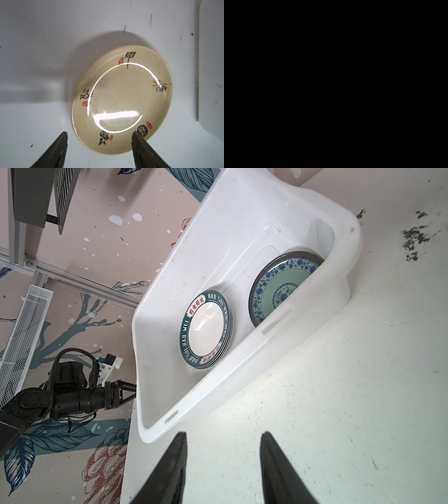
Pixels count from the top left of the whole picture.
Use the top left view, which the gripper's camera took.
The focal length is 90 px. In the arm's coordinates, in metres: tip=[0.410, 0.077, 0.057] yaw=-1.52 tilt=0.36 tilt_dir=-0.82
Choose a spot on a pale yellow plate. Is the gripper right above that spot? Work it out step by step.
Pale yellow plate: pixel (121, 98)
Where the gripper would land: (90, 113)
Error right in the picture ≈ 0.047 m
Error up in the picture ≈ 0.016 m
Picture right, in the arm's axes = (cos(yaw), sin(yaw)) = (cos(-1.52), sin(-1.52)) = (0.051, -0.999)
Picture up, in the arm's axes = (-sin(yaw), cos(yaw)) = (0.999, 0.051)
Move = error right × picture right + error up × picture up = 0.047 × (0.051, -0.999) + 0.016 × (0.999, 0.051) = (0.018, -0.046) m
New position = tip + move = (0.410, 0.077) + (0.018, -0.046) = (0.428, 0.031) m
Distance to move = √(0.018² + (-0.046)²) = 0.049 m
Lined up (within 0.02 m)? 0.049 ≥ 0.02, so no
